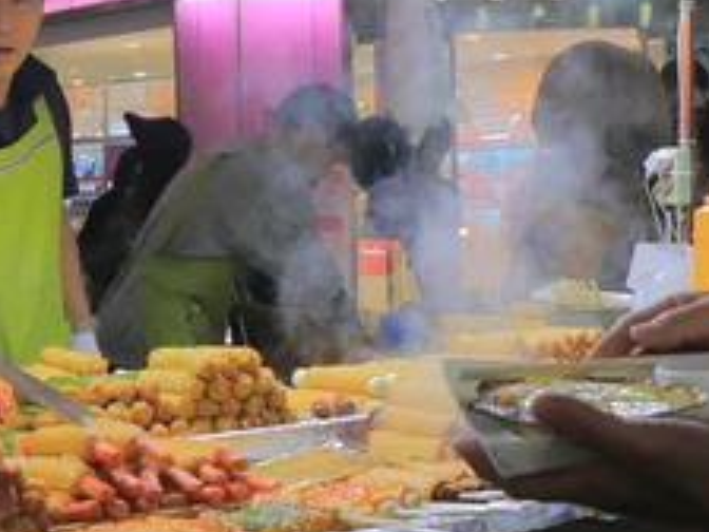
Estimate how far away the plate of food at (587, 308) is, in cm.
475.8
